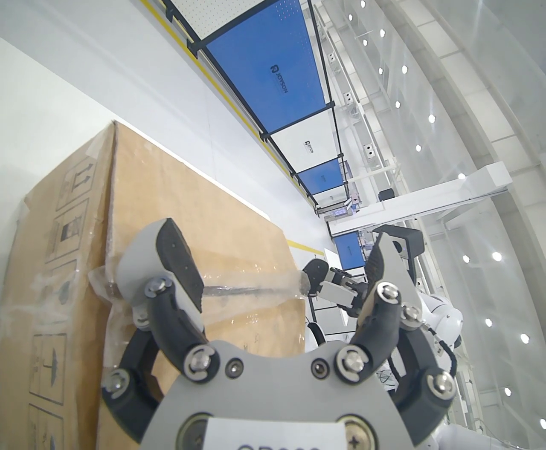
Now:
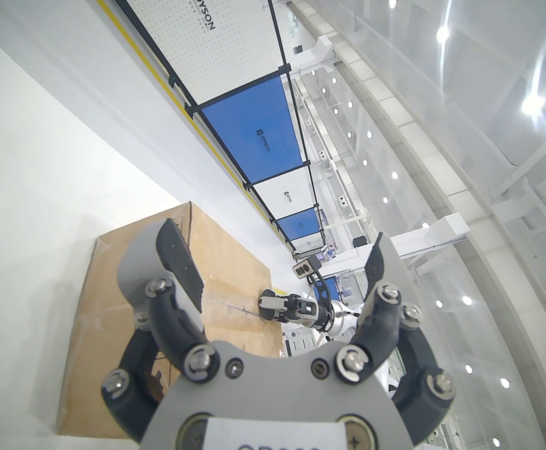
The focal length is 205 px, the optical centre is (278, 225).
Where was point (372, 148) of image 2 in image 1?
[406, 87]
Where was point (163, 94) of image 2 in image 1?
[161, 31]
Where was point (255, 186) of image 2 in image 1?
[273, 135]
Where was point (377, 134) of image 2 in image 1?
[414, 69]
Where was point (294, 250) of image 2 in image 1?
[316, 205]
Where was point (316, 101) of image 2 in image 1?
[341, 31]
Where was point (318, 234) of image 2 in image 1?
[341, 187]
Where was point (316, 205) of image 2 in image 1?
[340, 155]
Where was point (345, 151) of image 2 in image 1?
[375, 91]
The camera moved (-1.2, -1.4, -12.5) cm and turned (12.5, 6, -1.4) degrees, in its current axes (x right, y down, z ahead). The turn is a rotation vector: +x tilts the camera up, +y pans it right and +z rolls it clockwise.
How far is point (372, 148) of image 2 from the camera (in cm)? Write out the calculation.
In image 1: (406, 87)
Lens distortion: too large to triangulate
Estimated depth ~ 970.9 cm
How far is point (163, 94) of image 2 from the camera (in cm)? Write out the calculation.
In image 1: (161, 31)
Lens distortion: too large to triangulate
Estimated depth ~ 179.2 cm
